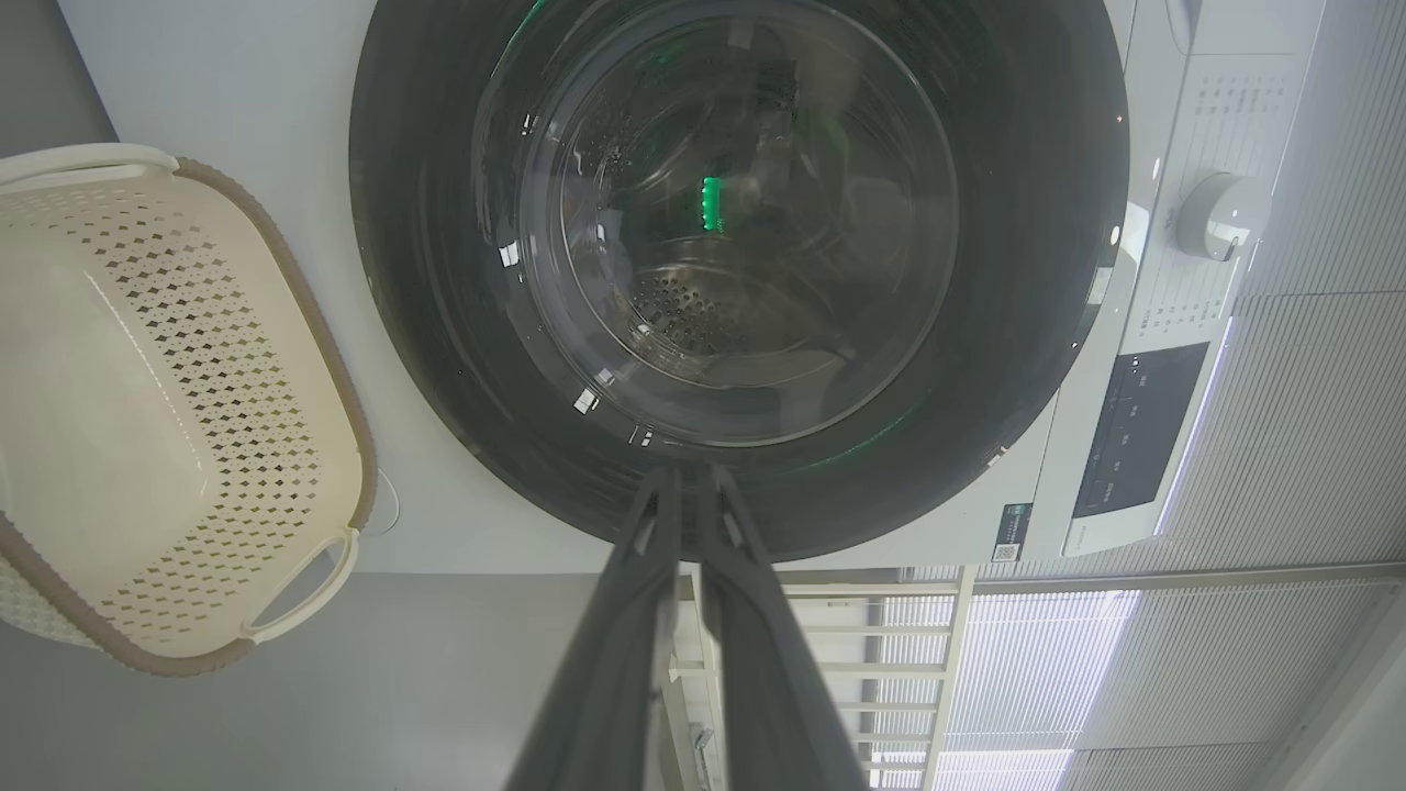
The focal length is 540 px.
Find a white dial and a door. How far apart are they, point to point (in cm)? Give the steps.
White dial: at (1219, 214), depth ≈ 37.6 cm
Door: at (1022, 221), depth ≈ 34.9 cm
Offset across the image ≈ 16.9 cm
Depth offset = 37.6 − 34.9 = 2.7 cm
Distance = √(offset across the image² + depth offset²) = √(16.9² + 2.7²) = 17.1 cm
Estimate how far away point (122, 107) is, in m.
0.387
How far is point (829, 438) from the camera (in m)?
0.434
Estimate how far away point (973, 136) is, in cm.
34.2
